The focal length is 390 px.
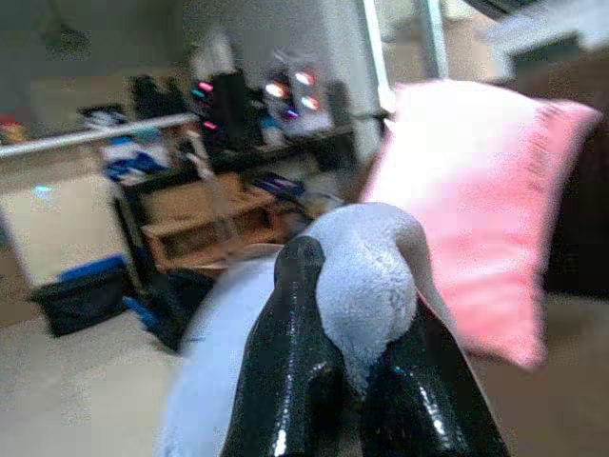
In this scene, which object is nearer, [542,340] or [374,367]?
[374,367]

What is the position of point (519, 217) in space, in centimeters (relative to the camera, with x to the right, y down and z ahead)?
(25.5, -0.9, 45.9)

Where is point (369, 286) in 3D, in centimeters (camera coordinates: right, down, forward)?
(1.0, 1.0, 6.0)

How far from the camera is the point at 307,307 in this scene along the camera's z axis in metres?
0.066

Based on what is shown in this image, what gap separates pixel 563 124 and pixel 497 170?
0.405 feet

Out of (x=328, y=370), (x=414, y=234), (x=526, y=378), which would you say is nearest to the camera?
(x=328, y=370)

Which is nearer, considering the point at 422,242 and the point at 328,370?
the point at 328,370

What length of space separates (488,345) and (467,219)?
0.144 m

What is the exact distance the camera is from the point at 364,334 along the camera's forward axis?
6.0 centimetres

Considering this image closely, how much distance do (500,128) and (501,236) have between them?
0.142m

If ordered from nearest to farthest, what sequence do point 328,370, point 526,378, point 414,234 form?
point 328,370 → point 414,234 → point 526,378

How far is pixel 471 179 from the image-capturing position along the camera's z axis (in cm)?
46.8

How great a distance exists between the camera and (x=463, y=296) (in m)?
0.437

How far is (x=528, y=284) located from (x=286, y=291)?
0.456 m

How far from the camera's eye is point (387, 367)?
58 millimetres

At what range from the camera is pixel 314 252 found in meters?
0.081

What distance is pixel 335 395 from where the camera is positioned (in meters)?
0.059

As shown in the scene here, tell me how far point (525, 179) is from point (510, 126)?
73 millimetres

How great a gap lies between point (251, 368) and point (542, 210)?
0.508 m

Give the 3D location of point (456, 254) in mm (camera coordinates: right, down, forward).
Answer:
(176, 35, 449)

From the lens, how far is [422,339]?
0.062 metres

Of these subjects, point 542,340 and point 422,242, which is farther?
point 542,340

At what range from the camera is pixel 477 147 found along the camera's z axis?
482 mm
